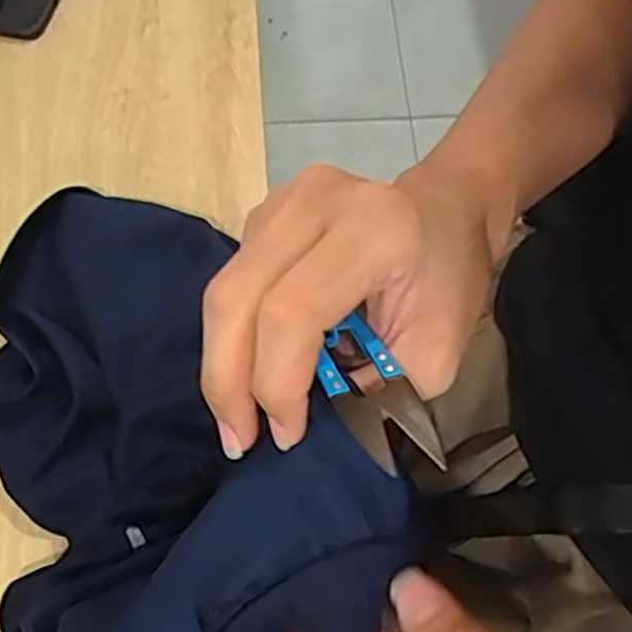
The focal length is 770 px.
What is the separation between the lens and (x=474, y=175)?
33.4 centimetres

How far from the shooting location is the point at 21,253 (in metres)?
0.501

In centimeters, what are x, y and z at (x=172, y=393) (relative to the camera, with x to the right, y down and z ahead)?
(-8.5, 4.6, 45.1)

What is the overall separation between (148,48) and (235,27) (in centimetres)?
7.3

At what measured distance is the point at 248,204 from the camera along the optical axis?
22.18 inches

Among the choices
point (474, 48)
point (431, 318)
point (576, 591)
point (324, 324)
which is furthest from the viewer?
point (474, 48)

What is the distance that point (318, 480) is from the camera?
266mm

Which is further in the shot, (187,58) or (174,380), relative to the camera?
(187,58)

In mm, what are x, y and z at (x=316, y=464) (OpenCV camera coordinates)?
(0, 51, 265)

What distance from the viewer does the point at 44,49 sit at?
24.15 inches

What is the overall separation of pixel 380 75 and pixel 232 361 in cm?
162.1

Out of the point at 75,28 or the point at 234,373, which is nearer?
the point at 234,373

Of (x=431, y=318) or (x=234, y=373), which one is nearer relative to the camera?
(x=234, y=373)

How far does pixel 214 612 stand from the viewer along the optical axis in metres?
0.263

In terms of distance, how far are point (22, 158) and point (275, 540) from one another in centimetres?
41.5

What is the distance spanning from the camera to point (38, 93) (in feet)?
1.950

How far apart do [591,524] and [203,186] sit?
341 millimetres

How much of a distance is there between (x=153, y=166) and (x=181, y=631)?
38.4 centimetres

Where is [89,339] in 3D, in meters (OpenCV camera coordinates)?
(-0.144, 0.015, 0.480)

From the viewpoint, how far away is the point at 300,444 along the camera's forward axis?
0.264 meters

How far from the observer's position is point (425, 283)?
269 millimetres

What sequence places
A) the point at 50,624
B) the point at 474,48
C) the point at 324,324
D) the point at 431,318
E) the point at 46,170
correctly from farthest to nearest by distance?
the point at 474,48 → the point at 46,170 → the point at 50,624 → the point at 431,318 → the point at 324,324

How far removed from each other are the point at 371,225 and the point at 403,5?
1.696 m
